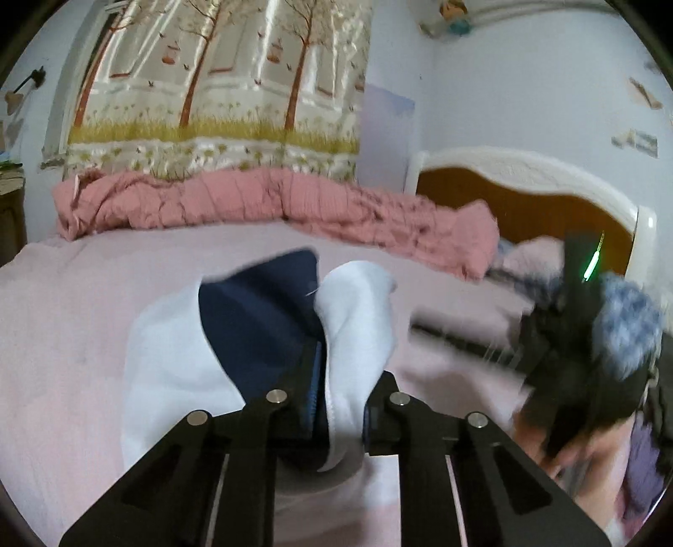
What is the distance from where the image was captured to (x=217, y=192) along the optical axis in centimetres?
80.7

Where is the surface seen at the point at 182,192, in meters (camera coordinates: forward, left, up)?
(0.765, 0.542, 0.312)

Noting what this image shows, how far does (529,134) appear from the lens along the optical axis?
830 millimetres

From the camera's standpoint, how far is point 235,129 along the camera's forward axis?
0.899 m

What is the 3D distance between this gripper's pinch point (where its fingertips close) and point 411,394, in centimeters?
19.6

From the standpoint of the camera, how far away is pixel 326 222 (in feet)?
2.896

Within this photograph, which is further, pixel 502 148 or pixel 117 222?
pixel 502 148

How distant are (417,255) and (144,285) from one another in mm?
731

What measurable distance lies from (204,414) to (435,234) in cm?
84.3

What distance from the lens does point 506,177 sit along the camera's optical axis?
38.18 inches

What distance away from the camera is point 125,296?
1.125ft

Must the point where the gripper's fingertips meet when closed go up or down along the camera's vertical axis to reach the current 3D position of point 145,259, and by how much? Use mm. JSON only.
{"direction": "up", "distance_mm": 83}

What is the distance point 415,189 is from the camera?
1.517m

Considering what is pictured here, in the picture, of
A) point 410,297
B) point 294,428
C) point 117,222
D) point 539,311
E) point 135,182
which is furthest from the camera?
point 135,182

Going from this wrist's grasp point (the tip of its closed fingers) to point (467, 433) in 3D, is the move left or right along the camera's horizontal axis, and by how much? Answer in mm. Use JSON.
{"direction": "right", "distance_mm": 39}

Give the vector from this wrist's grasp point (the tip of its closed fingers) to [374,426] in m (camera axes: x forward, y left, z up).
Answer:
(-0.062, -0.012, -0.009)

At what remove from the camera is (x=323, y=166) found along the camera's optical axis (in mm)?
1223

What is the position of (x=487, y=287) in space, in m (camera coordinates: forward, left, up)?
(0.665, -0.450, -0.020)

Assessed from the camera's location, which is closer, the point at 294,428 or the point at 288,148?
the point at 294,428

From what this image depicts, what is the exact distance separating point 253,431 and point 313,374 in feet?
0.113

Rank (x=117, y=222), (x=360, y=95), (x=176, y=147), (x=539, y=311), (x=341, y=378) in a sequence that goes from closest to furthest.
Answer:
(x=341, y=378), (x=539, y=311), (x=117, y=222), (x=176, y=147), (x=360, y=95)

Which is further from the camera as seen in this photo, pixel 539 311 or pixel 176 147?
pixel 176 147

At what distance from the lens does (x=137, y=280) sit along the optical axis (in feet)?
1.316

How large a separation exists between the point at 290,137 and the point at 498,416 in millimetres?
1261

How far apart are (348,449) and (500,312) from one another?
59.0 centimetres

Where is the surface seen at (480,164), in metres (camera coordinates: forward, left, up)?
(1.091, -0.762, 0.605)

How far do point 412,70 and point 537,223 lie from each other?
125.1cm
